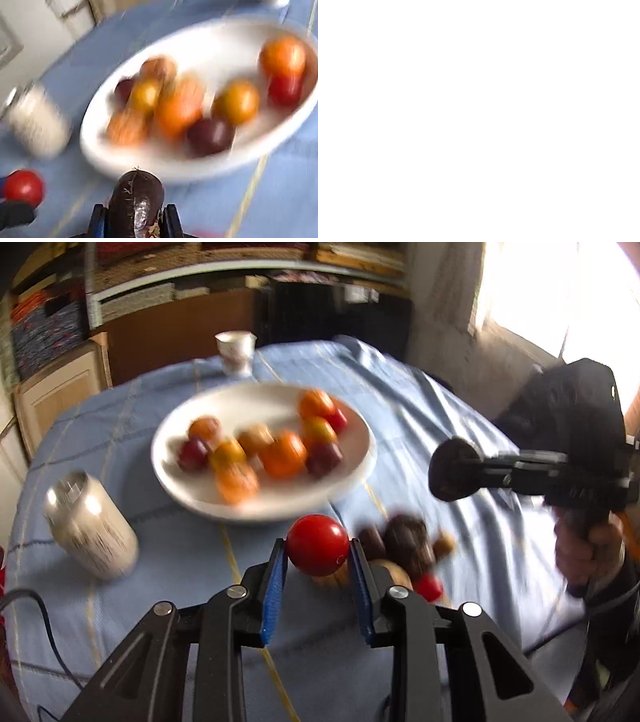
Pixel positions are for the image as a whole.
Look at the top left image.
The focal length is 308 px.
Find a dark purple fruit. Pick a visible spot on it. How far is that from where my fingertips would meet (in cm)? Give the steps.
Where the fingertips would meet: pixel (138, 221), depth ≈ 12.9 cm
Dark purple fruit: pixel (136, 224), depth ≈ 10.3 cm
Ahead = object depth − fingertip depth = 10.3 − 12.9 = -2.6 cm
Right of the fingertips ≈ -0.1 cm
Down from the fingertips ≈ -0.6 cm
Total distance = √(ahead² + right² + down²) = √((-2.6)² + (-0.1)² + (-0.6)²) = 2.7 cm
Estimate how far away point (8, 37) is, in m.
1.42
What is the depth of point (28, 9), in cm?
143.3
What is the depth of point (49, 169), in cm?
37.5
